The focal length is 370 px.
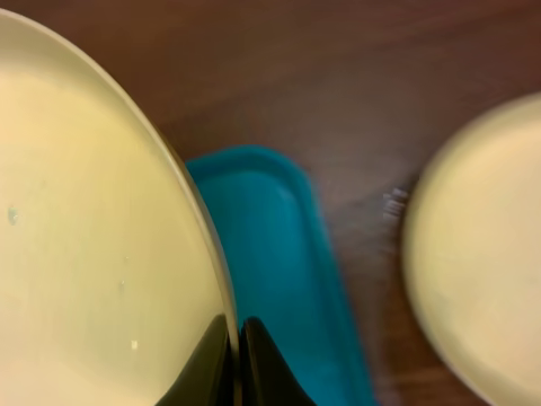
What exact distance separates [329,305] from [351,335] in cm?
2.2

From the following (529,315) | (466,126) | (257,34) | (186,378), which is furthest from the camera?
(257,34)

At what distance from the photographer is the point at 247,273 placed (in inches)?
10.03

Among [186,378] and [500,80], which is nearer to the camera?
[186,378]

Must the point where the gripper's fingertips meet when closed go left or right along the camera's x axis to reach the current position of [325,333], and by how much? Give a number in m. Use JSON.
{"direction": "right", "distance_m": 0.044}

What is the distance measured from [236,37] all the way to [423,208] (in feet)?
0.619

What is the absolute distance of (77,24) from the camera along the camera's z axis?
1.037ft

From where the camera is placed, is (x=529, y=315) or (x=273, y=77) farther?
(x=273, y=77)

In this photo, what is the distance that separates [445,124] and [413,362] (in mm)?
153

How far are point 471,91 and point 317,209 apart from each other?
0.415 ft

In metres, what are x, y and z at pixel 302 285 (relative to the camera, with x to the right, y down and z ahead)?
(0.021, 0.055, 0.247)

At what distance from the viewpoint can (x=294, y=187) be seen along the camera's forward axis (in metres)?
0.257

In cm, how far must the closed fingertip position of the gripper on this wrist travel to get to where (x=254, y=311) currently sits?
16.0

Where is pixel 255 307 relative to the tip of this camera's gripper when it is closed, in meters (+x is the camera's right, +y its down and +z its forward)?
(-0.002, 0.037, 0.156)

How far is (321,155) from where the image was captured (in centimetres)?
26.1

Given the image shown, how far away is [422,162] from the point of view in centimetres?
25.0

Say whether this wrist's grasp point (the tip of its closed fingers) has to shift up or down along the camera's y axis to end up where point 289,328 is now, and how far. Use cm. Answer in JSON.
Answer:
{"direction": "down", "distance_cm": 4.9}

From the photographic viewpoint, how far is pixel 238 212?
26.3cm

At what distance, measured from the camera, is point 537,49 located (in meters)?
0.250

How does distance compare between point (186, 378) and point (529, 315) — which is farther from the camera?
point (529, 315)

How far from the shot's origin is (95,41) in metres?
0.310

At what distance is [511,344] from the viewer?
213 mm

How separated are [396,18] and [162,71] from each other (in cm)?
18.1

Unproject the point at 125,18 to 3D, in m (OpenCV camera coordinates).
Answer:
(-0.127, -0.162, 0.308)

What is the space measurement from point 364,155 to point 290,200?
0.194 ft

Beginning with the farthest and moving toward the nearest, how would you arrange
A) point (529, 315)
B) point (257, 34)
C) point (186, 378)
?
point (257, 34) → point (529, 315) → point (186, 378)

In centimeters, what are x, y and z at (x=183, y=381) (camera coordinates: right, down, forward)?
(-1.5, 3.0, 6.0)
